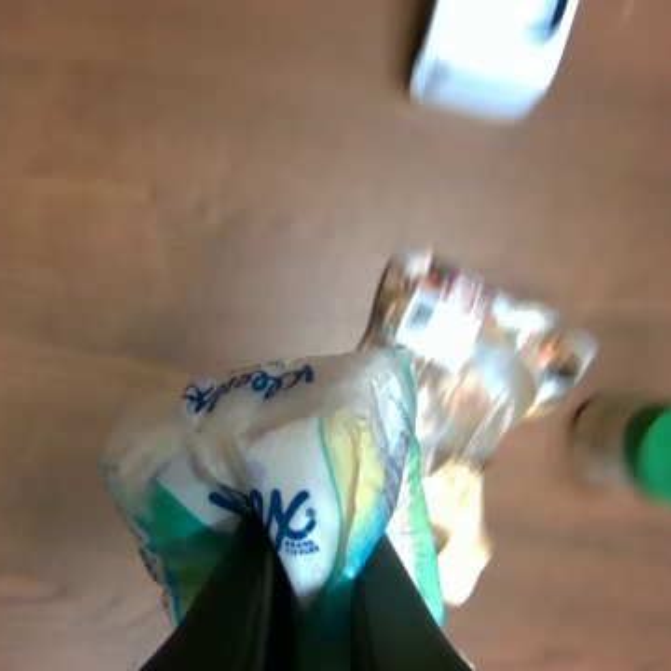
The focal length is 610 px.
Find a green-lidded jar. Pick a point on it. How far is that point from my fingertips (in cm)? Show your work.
Where the fingertips would meet: pixel (302, 552), depth ~ 9.5 cm
Green-lidded jar: pixel (655, 446), depth ~ 37.1 cm
Forward = object depth - fingertip depth = 37.1 - 9.5 = 27.6 cm
Right of the fingertips ~ 21.5 cm
Down from the fingertips ~ 3.3 cm
Distance = sqrt(forward**2 + right**2 + down**2) = sqrt(27.6**2 + 21.5**2 + 3.3**2) = 35.1 cm
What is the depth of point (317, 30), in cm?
44.5
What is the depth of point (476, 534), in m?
0.41
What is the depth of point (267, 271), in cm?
43.6
